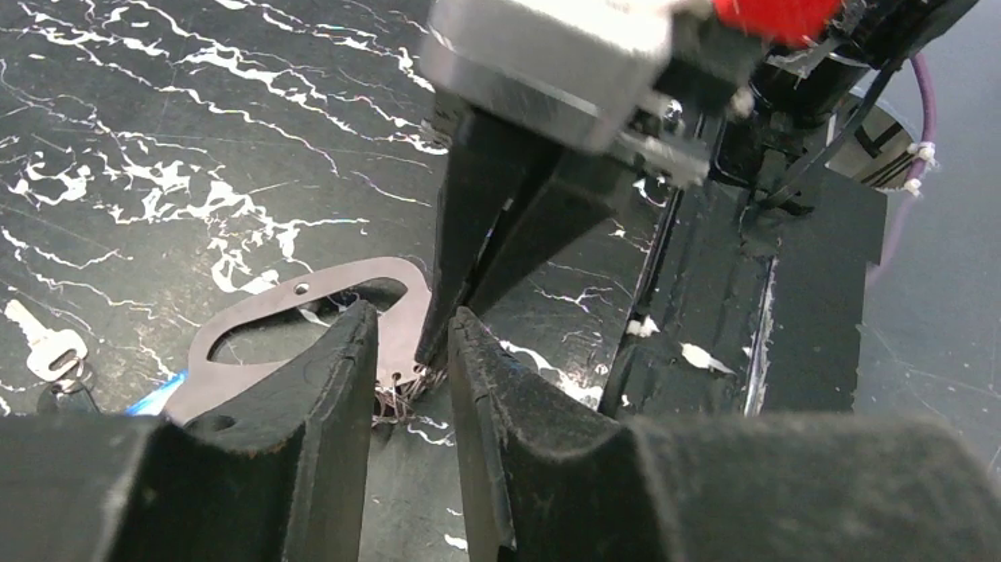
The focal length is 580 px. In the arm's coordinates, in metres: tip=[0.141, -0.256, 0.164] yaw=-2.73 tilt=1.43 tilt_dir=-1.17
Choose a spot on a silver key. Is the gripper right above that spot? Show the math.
Silver key: at (55, 346)
Going straight down, the gripper lands at: (381, 448)
Error right in the picture: about -0.164 m
Error up in the picture: about 0.045 m
Picture right, in the arm's axes = (cos(yaw), sin(yaw)) = (cos(-2.73), sin(-2.73)) = (-0.916, -0.400)
Picture up, in the arm's axes = (-sin(yaw), cos(yaw)) = (0.400, -0.916)
Move = error right * picture right + error up * picture up = -0.164 * (-0.916, -0.400) + 0.045 * (0.400, -0.916) = (0.168, 0.024) m
New position = tip + move = (0.141, -0.256) + (0.168, 0.024) = (0.309, -0.232) m
Distance to move = sqrt(0.168^2 + 0.024^2) = 0.170 m
Lined up (within 0.02 m)? 0.170 >= 0.02, so no
